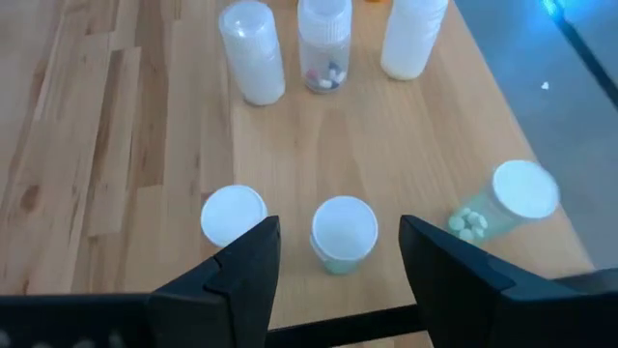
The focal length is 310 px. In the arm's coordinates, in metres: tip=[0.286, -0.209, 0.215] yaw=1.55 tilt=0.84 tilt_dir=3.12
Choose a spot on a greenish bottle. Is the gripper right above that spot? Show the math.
Greenish bottle: pixel (345, 232)
Where the gripper would land: (342, 238)
Offset right in the image ≈ 0.001 m
Offset up in the image ≈ 0.003 m
Image right, in the arm's axes = (cos(yaw), sin(yaw)) = (cos(1.55), sin(1.55)) = (0.021, 1.000)
Image up, in the arm's axes = (-sin(yaw), cos(yaw)) = (-1.000, 0.021)
Move = offset right · image right + offset up · image up = 0.001 · (0.021, 1.000) + 0.003 · (-1.000, 0.021) = (-0.003, 0.001) m
Target = tip + move = (0.286, -0.209) + (-0.003, 0.001) = (0.283, -0.208) m
Distance to move = √((-0.003)² + 0.001²) = 0.003 m
Lined up (within 0.02 m)? 0.003 < 0.02, so yes
